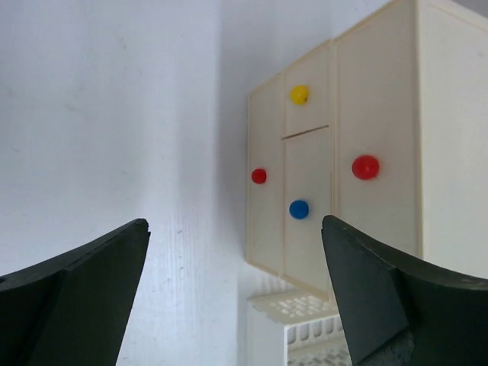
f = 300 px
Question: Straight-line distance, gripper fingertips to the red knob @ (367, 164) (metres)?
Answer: 0.118

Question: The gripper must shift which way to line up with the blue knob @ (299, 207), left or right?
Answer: right

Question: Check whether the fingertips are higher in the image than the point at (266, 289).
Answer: yes

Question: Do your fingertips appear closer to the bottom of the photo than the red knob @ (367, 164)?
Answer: yes

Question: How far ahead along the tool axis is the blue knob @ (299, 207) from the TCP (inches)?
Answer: 3.4

